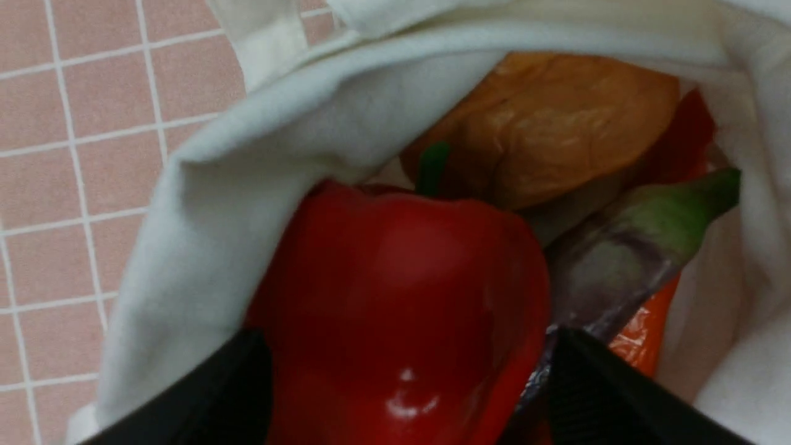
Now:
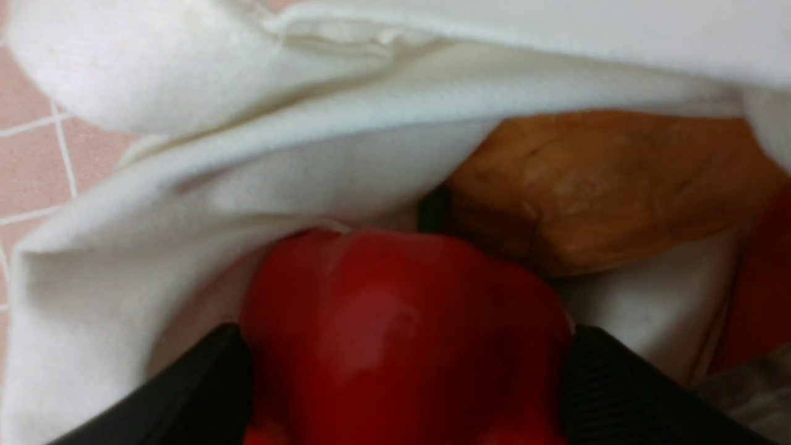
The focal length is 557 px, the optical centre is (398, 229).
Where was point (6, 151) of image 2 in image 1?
[7, 90]
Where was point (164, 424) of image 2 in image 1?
on the gripper
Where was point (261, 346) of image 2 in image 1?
on the gripper
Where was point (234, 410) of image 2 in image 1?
on the gripper
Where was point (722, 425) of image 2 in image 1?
on the gripper
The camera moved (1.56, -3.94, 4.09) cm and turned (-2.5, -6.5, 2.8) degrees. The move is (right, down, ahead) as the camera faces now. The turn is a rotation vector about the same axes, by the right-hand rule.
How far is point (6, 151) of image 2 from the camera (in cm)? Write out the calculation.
In image 1: (7, 90)
Lens distortion: small
Without the rotation = (7, 90) rotated by (2.5, 6.5, -2.8) degrees = (85, 91)
Disparity in x = 85 - 6 = 79 px
Pixels from centre = 85 - 398 = -313 px
Depth = (focal length × move right - pixels from centre × move ahead) / disparity = (557 × 1.56 - (-313) × 4.09) / 79 = (868.92 - (-1280.17)) / 79 = 2149.09 / 79 = 27.2 cm
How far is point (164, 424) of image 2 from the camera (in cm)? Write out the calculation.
In image 1: it moves with the camera, so can't triangulate
Estimated depth ≈ 7.9 cm
